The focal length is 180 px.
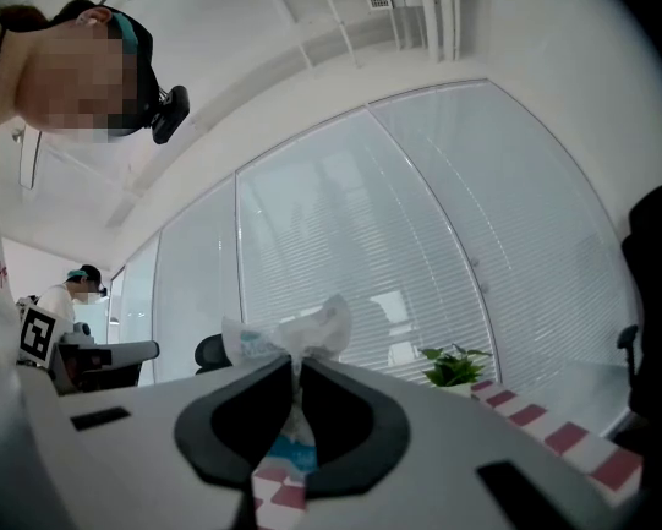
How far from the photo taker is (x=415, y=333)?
0.676m

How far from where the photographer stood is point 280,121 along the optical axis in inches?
48.95

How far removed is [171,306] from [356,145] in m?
1.695

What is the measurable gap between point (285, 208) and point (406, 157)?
0.711 meters

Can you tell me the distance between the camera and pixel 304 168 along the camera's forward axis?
41.02 inches

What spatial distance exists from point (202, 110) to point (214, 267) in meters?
1.902

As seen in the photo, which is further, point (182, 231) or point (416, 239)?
point (182, 231)

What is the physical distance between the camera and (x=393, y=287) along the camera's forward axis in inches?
29.38

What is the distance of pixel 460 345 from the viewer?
0.612m

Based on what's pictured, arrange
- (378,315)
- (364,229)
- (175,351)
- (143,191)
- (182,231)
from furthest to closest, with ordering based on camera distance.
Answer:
1. (143,191)
2. (182,231)
3. (175,351)
4. (364,229)
5. (378,315)

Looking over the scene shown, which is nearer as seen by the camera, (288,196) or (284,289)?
(284,289)

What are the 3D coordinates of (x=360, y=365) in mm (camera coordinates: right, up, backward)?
(127, -407, -700)

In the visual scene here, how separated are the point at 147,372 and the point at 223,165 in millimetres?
1951

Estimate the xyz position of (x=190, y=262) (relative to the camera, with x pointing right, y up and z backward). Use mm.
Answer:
(-1025, 22, -1120)

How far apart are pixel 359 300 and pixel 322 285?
17.7 centimetres

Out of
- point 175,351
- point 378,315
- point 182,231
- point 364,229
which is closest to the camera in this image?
point 378,315

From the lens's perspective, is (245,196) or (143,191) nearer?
(245,196)

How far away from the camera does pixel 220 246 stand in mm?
1066

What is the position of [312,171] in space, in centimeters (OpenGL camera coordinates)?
(-9.8, 54.7, -101.4)

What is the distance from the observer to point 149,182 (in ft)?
5.794

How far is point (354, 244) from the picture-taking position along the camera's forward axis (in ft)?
2.746

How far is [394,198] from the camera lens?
837 millimetres

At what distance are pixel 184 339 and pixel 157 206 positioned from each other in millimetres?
1739
